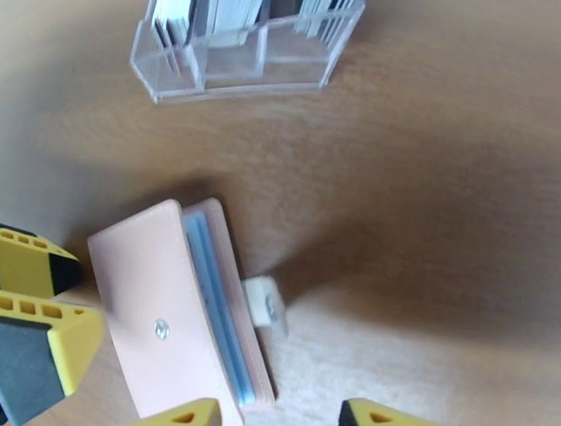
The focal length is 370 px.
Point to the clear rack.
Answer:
(248, 64)

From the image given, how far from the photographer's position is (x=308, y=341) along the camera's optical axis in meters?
0.162

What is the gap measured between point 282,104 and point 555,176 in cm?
13.7

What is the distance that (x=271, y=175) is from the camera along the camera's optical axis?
0.169 meters

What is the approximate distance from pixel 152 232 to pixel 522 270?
0.557ft

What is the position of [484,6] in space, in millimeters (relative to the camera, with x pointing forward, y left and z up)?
(142, -104, 108)

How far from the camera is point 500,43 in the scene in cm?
14.1

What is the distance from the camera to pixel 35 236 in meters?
0.183

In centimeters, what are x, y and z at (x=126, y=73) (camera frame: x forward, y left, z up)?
(19.5, 9.3, 8.4)

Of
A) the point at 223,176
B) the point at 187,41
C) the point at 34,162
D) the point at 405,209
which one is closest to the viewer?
the point at 187,41

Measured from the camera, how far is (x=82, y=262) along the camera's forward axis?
0.200 meters

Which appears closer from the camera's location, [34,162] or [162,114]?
[162,114]

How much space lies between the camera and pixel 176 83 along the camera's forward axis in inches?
6.77

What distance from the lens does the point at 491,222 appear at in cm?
14.3

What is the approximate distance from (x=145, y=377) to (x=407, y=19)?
0.221 meters

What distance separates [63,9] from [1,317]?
0.815 ft

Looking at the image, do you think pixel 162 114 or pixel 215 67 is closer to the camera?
pixel 215 67

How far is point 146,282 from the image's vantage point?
161mm
